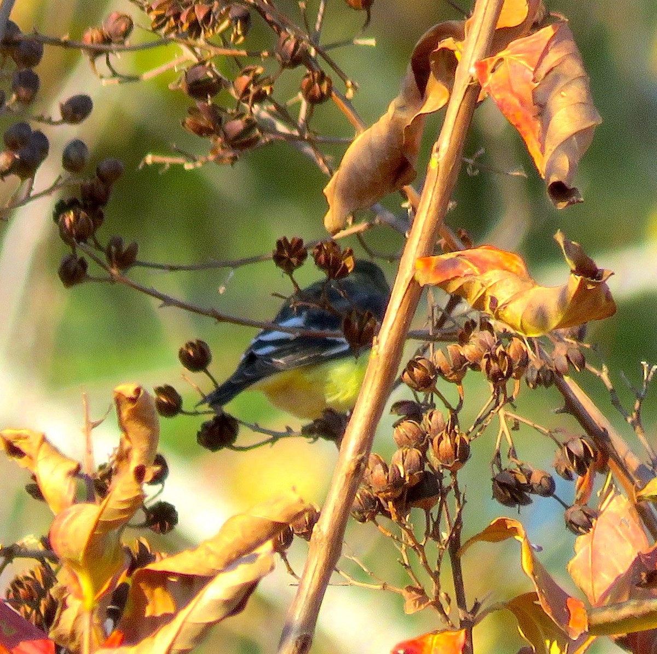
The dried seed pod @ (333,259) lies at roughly 35 centimeters from the camera.
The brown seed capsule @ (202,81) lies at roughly 37 centimeters from the camera.
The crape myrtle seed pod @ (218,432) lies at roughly 38 centimeters from the camera.
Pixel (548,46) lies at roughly 24 centimeters from the camera.
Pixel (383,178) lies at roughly 26 centimeters from the camera.
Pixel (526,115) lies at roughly 24 centimeters from the camera.
